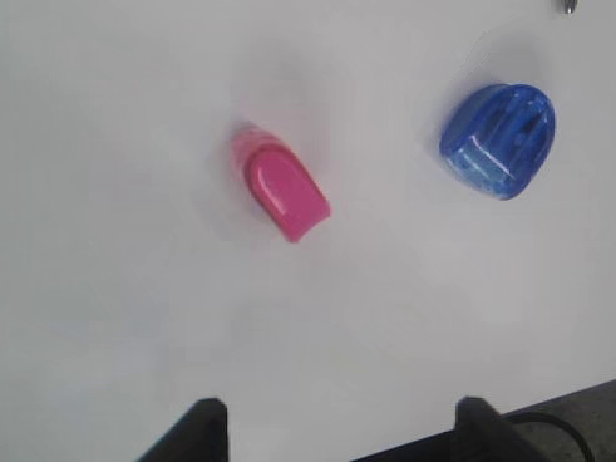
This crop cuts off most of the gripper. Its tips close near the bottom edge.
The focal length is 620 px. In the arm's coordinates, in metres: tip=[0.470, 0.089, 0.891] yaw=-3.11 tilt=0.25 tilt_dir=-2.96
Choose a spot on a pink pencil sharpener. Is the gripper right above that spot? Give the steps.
Pink pencil sharpener: pixel (277, 178)
Spot straight below the gripper: (257, 259)
Offset right in the image: about 0.003 m
Offset up in the image: about 0.037 m
Image right, in the arm's axes = (cos(yaw), sin(yaw)) = (cos(-3.11), sin(-3.11)) = (-1.000, -0.032)
Image up, in the arm's axes = (-sin(yaw), cos(yaw)) = (0.032, -1.000)
Move = offset right * image right + offset up * image up = 0.003 * (-1.000, -0.032) + 0.037 * (0.032, -1.000) = (-0.002, -0.037) m
Goal = tip + move = (0.470, 0.089) + (-0.002, -0.037) = (0.468, 0.052) m
Length of the move = sqrt((-0.002)^2 + (-0.037)^2) = 0.037 m
Lined up (within 0.02 m)? 0.037 >= 0.02, so no
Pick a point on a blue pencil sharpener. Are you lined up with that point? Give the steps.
Blue pencil sharpener: pixel (496, 143)
Spot straight below the gripper: (257, 259)
Offset right in the image: about 0.089 m
Offset up in the image: about 0.043 m
Image right, in the arm's axes = (cos(yaw), sin(yaw)) = (cos(-3.11), sin(-3.11)) = (-1.000, -0.032)
Image up, in the arm's axes = (-sin(yaw), cos(yaw)) = (0.032, -1.000)
Move = offset right * image right + offset up * image up = 0.089 * (-1.000, -0.032) + 0.043 * (0.032, -1.000) = (-0.088, -0.046) m
Goal = tip + move = (0.470, 0.089) + (-0.088, -0.046) = (0.382, 0.043) m
Length of the move = sqrt((-0.088)^2 + (-0.046)^2) = 0.099 m
Lined up (within 0.02 m)? 0.099 >= 0.02, so no
